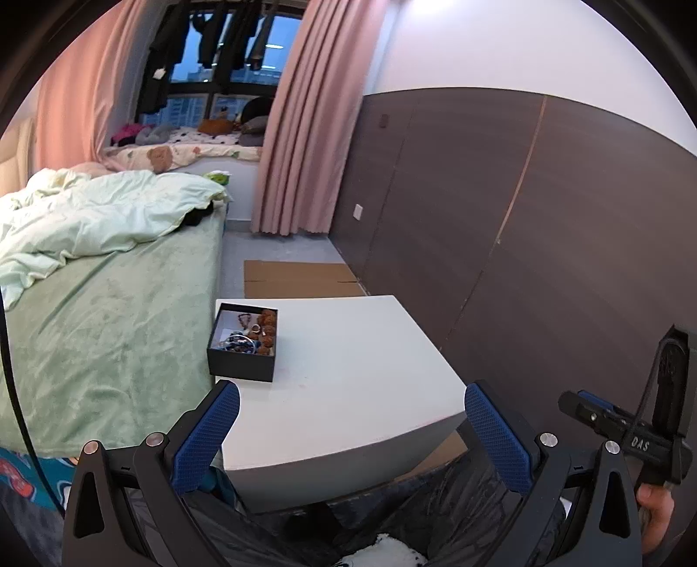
Q: pixel (572, 274) vs pixel (310, 100), which is further away
A: pixel (310, 100)
Q: Give the depth of pixel (261, 209) relative to the camera. (in millimeters)
A: 1714 mm
Q: What depth does the camera see pixel (361, 351) at in millimeters?
A: 509 mm
Q: ok so pixel (302, 256) and pixel (517, 190), which one is further away from the camera in this shot
A: pixel (302, 256)
Q: Is pixel (393, 407) in excess of 680 mm from the lens? True or false?
A: false
